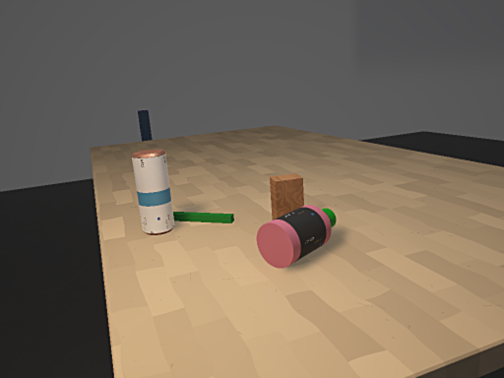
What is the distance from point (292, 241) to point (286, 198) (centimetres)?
About 15.8 cm.

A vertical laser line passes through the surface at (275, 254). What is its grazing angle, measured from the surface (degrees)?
About 0 deg.

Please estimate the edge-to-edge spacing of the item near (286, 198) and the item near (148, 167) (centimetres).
About 16.4 cm.

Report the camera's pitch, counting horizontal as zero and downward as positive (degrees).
About 15 deg.

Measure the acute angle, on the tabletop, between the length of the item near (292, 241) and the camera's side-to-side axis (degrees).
About 48 deg.

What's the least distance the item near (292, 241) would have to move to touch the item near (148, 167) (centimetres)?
About 19.6 cm.

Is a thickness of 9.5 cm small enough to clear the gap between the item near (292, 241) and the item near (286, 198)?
No.

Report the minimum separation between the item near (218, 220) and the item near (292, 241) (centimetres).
About 14.0 cm.

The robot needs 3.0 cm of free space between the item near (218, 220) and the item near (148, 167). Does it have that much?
No.

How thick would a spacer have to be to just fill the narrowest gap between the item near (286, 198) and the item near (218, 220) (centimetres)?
About 6.9 cm.

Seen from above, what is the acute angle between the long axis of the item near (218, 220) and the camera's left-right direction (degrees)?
About 18 deg.

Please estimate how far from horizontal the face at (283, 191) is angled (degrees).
About 90 deg.

